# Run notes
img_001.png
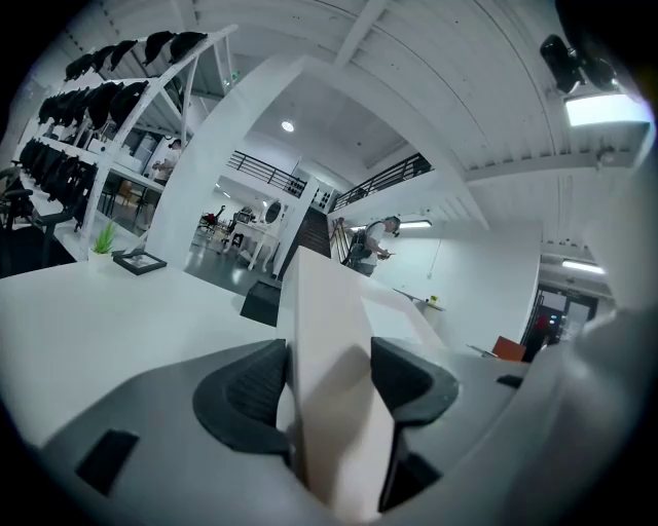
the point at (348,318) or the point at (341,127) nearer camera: The point at (348,318)
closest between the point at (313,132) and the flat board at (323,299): The flat board at (323,299)
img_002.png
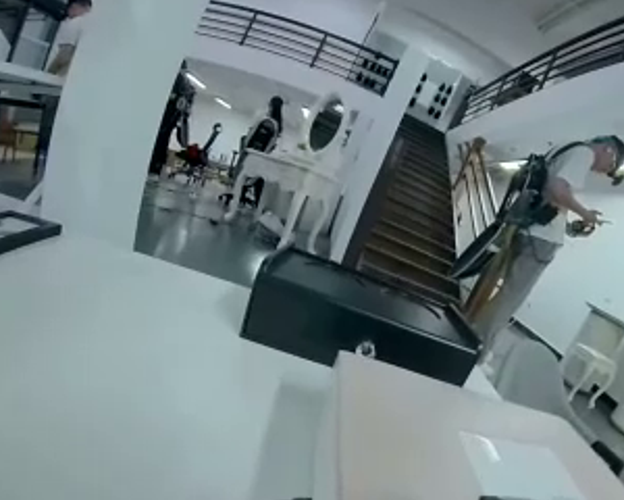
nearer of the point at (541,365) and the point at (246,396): The point at (246,396)
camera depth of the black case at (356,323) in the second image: 0.30m
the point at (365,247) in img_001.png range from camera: 1.89m
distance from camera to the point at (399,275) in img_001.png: 3.70m
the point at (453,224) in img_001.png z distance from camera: 2.81m
